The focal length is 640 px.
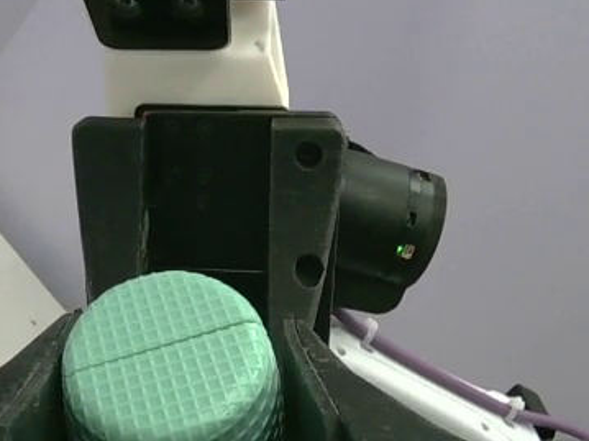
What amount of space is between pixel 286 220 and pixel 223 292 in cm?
6.8

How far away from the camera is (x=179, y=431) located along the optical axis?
94 millimetres

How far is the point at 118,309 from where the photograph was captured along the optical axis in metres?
0.11

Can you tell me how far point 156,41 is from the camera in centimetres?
18.9

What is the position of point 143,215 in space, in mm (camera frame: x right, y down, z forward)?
(-44, -1, 184)

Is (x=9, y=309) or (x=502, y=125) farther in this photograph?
(x=9, y=309)

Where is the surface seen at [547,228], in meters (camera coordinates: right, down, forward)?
(0.255, 0.009, 0.690)

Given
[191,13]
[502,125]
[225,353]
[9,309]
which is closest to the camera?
[225,353]

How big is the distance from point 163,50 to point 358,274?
147 millimetres

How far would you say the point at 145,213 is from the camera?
18.4cm

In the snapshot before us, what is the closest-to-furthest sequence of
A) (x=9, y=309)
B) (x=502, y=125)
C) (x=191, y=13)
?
(x=191, y=13)
(x=502, y=125)
(x=9, y=309)

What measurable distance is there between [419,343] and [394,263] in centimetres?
47.4

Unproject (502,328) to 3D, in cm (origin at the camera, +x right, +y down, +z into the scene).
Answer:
(22.3, 11.8, 71.9)

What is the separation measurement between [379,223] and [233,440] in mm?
198

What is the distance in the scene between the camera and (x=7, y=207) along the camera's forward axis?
0.88m

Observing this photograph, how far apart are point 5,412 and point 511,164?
26.04 inches

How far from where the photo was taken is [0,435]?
7.8 cm

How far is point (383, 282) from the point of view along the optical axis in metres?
0.30

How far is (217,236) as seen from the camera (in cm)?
19.8

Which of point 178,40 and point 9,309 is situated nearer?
point 178,40

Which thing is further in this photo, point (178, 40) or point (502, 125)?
point (502, 125)

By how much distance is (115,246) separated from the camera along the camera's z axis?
0.18 meters

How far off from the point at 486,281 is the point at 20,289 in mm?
566
